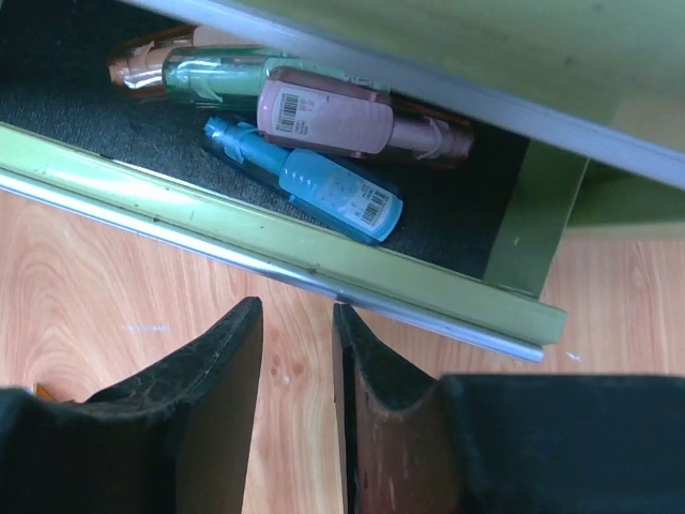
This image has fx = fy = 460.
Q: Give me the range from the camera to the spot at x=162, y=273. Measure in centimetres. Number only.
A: 21
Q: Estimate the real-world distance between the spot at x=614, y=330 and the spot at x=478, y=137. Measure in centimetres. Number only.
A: 11
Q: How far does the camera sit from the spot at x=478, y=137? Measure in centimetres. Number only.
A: 19
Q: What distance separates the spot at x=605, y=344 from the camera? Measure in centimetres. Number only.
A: 22
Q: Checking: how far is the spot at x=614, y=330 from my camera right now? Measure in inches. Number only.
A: 9
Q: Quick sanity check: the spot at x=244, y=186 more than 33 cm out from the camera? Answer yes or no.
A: No
